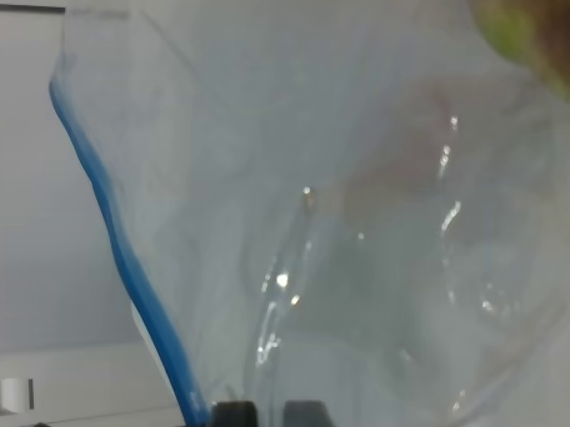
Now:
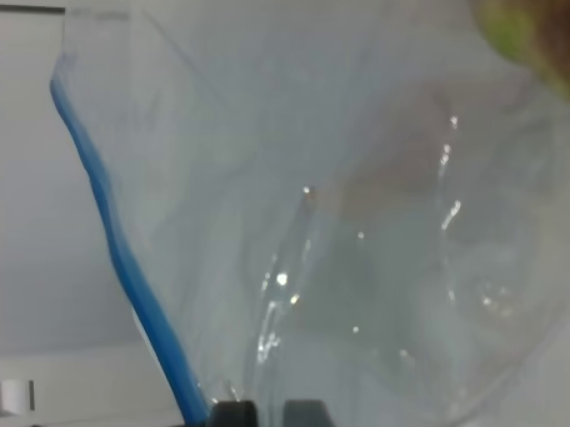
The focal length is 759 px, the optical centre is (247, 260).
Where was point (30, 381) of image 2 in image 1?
[30, 380]
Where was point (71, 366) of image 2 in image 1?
[71, 365]
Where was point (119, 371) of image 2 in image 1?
[118, 370]
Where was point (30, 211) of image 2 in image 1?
[29, 210]
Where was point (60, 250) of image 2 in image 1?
[59, 249]
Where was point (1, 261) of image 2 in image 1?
[1, 260]
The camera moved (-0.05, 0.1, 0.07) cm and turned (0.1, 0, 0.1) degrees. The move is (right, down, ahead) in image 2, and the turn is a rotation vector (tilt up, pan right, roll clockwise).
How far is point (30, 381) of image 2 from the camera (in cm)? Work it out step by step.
Match in image 1: (30, 380)
Lens distortion: small
Without the rotation = (30, 380) rotated by (-0.1, 0, -0.1) degrees = (30, 382)
Shift in y = 382 − 381 = 1 px, too small to triangulate
Depth ≈ 141.4 cm
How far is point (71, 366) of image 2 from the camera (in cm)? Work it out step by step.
Match in image 1: (71, 365)
Lens distortion: small
Without the rotation = (71, 365) rotated by (-0.1, 0, -0.1) degrees = (71, 367)
Shift in y = 367 − 366 = 1 px, too small to triangulate
Depth ≈ 137.6 cm
